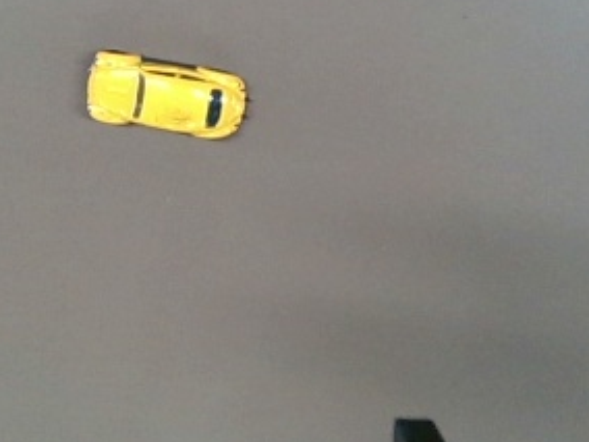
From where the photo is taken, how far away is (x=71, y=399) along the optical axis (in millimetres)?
612

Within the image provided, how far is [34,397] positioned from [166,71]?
274mm

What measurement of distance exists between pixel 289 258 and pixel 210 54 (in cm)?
15.8

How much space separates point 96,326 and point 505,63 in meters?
0.349

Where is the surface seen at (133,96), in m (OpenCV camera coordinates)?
(-0.106, -0.082, 0.516)

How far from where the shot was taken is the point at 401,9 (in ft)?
1.782

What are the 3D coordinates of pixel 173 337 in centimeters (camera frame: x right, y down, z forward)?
(-9.1, 8.6, 60.3)

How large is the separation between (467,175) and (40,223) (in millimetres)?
307

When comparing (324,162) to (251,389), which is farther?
(251,389)

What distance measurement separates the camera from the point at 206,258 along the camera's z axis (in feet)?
1.924

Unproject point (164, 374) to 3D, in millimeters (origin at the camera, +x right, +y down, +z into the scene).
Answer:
(-99, 115, 611)

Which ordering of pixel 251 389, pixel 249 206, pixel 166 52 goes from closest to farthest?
1. pixel 166 52
2. pixel 249 206
3. pixel 251 389

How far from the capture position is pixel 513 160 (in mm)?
580

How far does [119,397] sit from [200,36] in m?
0.279

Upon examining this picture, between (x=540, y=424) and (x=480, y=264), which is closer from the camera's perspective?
(x=480, y=264)

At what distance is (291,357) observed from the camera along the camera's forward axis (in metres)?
0.614

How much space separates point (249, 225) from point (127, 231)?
0.290 ft

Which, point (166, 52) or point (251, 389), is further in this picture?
point (251, 389)

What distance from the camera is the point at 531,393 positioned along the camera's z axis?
635 mm

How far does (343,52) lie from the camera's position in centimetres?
54.9

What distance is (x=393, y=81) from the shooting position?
21.96 inches

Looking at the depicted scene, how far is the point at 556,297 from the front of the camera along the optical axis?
24.15 inches

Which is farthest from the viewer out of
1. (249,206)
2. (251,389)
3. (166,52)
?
(251,389)
